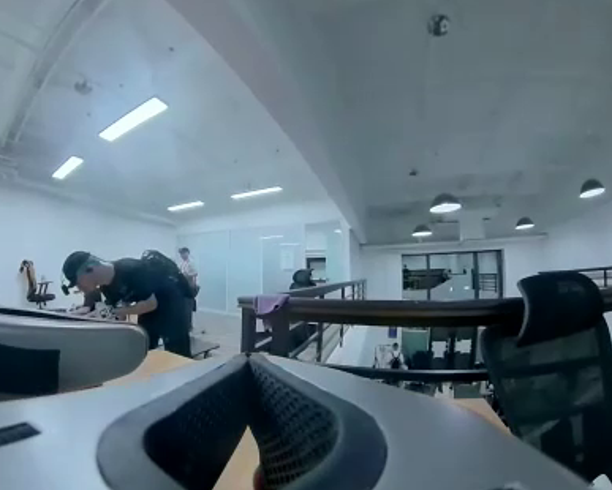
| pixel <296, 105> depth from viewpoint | 1469 mm |
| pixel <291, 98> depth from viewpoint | 1408 mm |
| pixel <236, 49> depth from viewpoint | 961 mm |
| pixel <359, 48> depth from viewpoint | 2141 mm |
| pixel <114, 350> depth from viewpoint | 79 mm |
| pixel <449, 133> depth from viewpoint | 3382 mm |
